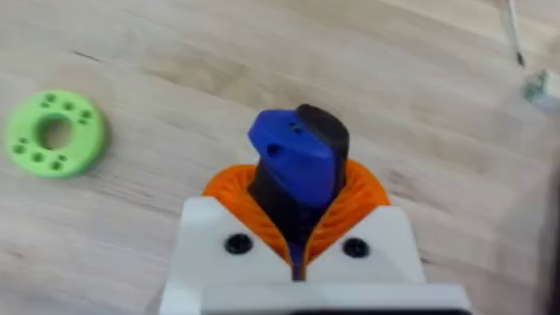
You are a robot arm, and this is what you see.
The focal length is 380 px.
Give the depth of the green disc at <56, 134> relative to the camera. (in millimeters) Its depth is about 393 millimeters.
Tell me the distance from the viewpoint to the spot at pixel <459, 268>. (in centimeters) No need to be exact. About 41 centimeters.
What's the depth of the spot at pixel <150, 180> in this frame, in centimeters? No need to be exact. 40 centimeters from the camera.
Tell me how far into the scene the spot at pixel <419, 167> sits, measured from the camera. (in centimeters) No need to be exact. Depth: 43 centimeters.
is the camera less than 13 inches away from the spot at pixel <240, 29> No.
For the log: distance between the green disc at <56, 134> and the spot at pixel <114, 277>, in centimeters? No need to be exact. Around 16 centimeters, point to point.
